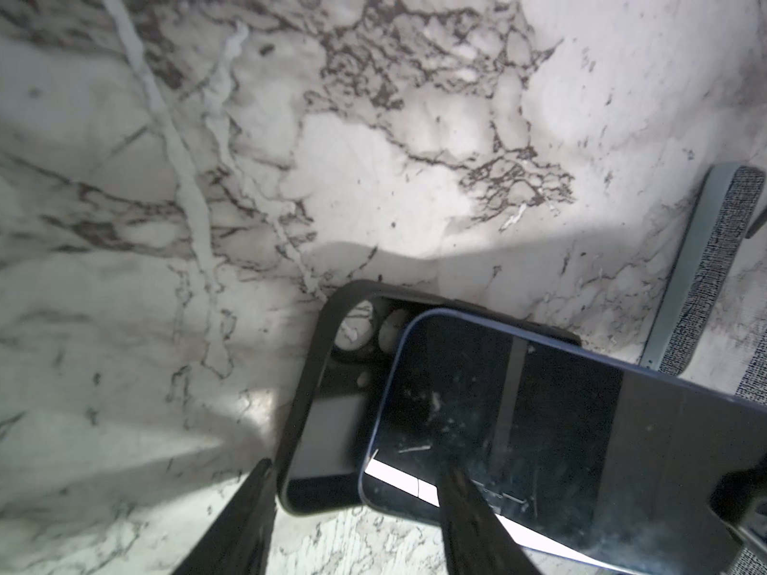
- The phone at pixel x=596, y=448 closer than 0.14 meters to the fingertips? Answer yes or no.
- Yes.
